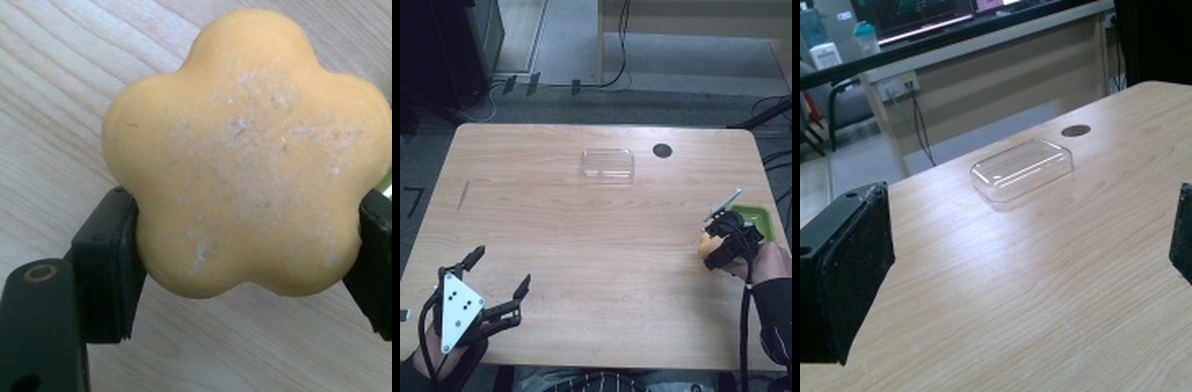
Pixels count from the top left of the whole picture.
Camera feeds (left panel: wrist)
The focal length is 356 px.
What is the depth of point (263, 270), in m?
0.075
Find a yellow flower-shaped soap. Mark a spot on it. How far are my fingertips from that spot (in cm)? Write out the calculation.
Where the fingertips would meet: at (248, 216), depth ≈ 11.2 cm
Yellow flower-shaped soap: at (250, 156), depth ≈ 6.8 cm
Forward = object depth - fingertip depth = 6.8 - 11.2 = -4.4 cm
Right of the fingertips ≈ -0.3 cm
Down from the fingertips ≈ -1.4 cm
Straight-line distance = sqrt(forward^2 + right^2 + down^2) = sqrt((-4.4)^2 + (-0.3)^2 + (-1.4)^2) = 4.6 cm
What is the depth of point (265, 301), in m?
0.156
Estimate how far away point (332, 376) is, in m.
0.163
